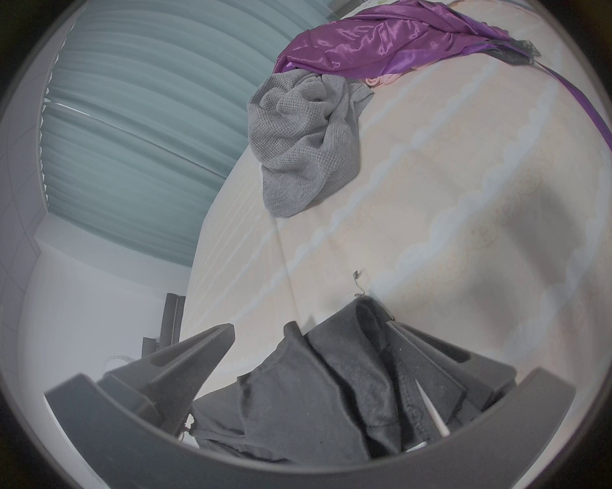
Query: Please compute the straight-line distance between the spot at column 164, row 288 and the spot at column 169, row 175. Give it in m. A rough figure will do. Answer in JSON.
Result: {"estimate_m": 1.61}
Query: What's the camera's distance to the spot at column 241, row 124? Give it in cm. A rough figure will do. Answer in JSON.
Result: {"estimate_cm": 106}
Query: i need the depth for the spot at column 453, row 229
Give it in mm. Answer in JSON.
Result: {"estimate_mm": 81}
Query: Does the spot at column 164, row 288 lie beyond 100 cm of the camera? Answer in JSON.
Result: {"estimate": true}
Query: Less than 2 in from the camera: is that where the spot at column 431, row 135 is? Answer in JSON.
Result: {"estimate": false}
